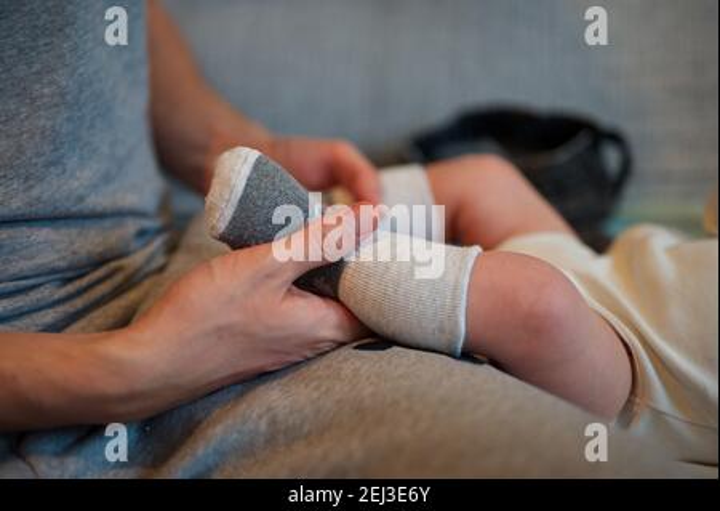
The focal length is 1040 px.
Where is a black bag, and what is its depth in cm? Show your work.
Location: (544, 157)
Edges: (416, 136), (623, 185)
Size in the image = sqrt((623 - 416)^2 + (185 - 136)^2) = 213 px
True size: about 17.9 cm
Depth = focal length * true size / size in the image = 1040 * 17.9 / 213 = 87.4 cm
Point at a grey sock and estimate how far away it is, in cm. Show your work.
Location: (359, 273)
Edges: (215, 180), (464, 324)
Size in the image = sqrt((464 - 215)^2 + (324 - 180)^2) = 288 px
True size: about 15.6 cm
Depth = focal length * true size / size in the image = 1040 * 15.6 / 288 = 56.3 cm
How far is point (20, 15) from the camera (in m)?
0.60
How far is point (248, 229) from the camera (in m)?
0.56
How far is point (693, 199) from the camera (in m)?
0.86
